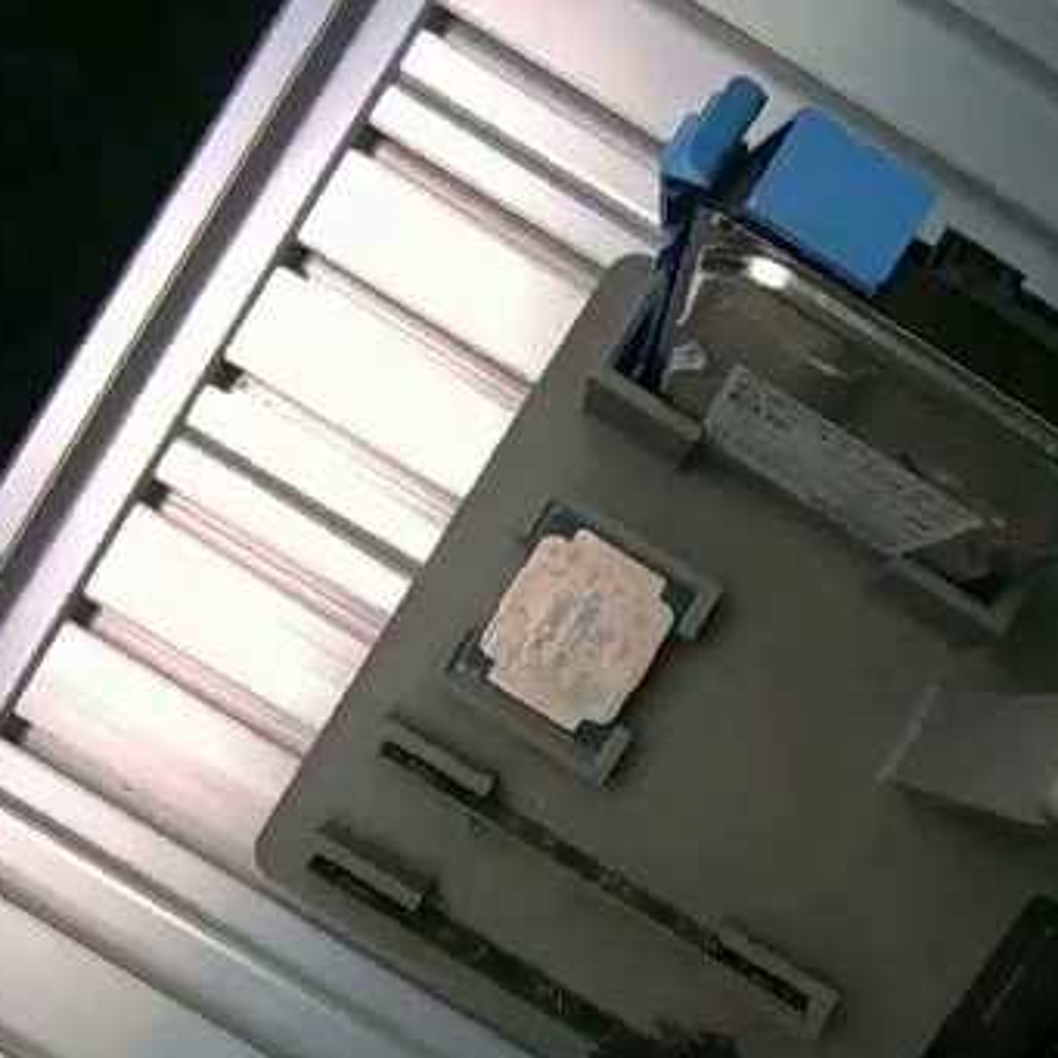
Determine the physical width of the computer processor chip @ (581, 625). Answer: 44 mm
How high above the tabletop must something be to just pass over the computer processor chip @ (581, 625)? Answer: 21 mm
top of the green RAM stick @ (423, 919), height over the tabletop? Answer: 33 mm
